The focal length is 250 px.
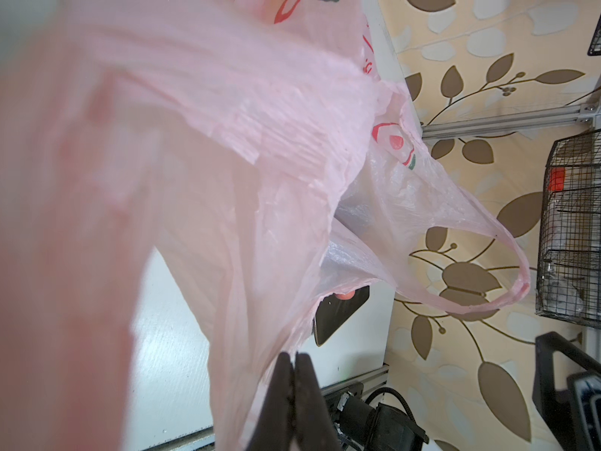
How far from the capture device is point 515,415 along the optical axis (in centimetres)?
58.9

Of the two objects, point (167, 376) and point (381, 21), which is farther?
point (381, 21)

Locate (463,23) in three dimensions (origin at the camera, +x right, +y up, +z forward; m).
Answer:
(0.345, 0.399, 0.534)

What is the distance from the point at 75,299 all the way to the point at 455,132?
0.978m

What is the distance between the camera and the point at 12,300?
0.492ft

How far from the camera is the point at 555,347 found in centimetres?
19.8

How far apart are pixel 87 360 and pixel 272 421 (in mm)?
197

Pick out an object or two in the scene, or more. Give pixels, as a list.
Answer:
- small pinkish-orange round fruit [346, 295]

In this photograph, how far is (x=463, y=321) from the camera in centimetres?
69.3

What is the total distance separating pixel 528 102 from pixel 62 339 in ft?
3.259

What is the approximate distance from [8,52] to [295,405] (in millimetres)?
229

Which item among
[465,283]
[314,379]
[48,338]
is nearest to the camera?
[314,379]

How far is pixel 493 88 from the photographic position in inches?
26.11

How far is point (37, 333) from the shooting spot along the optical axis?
16.0 centimetres

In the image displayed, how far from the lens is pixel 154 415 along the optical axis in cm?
22.4

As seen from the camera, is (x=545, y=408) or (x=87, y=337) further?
(x=545, y=408)

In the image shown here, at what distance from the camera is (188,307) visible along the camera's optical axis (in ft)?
0.789

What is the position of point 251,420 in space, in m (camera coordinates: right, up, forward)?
(-0.021, -0.077, 0.105)
